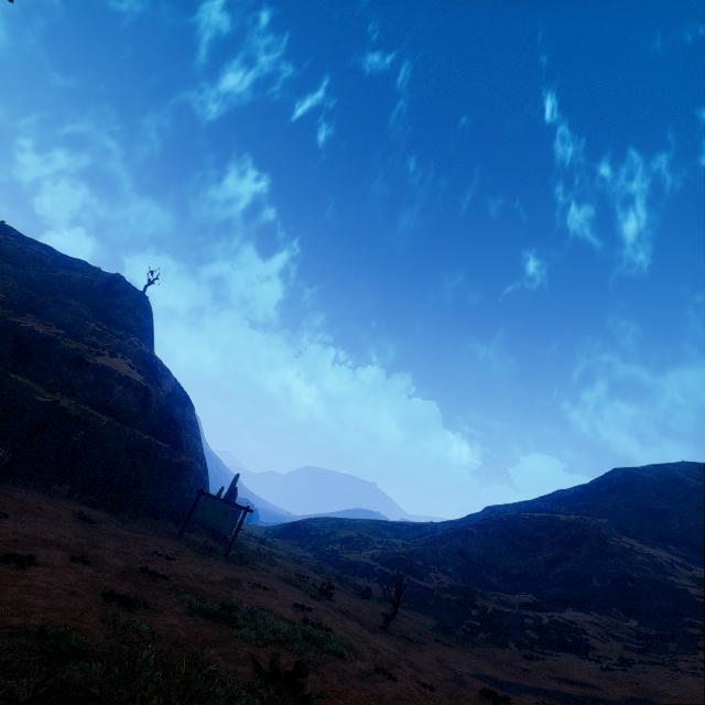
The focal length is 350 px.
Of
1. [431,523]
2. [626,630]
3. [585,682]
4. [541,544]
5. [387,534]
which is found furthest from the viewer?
[431,523]

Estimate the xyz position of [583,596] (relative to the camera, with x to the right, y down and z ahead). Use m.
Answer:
(13.87, 14.67, 21.19)

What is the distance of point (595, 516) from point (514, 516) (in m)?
10.0

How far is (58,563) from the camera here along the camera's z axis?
6844 millimetres

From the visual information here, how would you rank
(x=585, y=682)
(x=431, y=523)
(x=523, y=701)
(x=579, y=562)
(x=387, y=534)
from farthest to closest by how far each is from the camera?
1. (x=431, y=523)
2. (x=387, y=534)
3. (x=579, y=562)
4. (x=585, y=682)
5. (x=523, y=701)

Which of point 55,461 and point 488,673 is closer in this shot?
point 488,673

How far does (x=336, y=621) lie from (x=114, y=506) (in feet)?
36.7

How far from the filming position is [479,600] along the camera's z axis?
21719 mm

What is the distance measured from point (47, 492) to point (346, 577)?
69.4 ft

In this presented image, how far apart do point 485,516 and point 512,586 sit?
18.8 m

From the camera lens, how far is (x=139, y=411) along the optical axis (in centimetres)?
2216

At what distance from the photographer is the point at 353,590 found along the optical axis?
22.0 meters

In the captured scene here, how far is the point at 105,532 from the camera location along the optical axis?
11.3 m

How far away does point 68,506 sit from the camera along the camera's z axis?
12312mm

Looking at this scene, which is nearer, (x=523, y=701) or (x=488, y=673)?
(x=523, y=701)

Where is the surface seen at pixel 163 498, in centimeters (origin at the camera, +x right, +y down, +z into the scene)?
(-1093, 844, 2039)

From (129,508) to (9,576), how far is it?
13110 mm

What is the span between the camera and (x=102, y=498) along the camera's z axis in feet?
50.0

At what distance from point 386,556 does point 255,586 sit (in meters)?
23.1

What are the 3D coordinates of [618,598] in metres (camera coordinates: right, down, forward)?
(15.26, 14.12, 20.22)

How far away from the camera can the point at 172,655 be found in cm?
497

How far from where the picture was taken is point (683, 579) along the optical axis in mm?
21406

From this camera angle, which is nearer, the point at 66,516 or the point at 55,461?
the point at 66,516
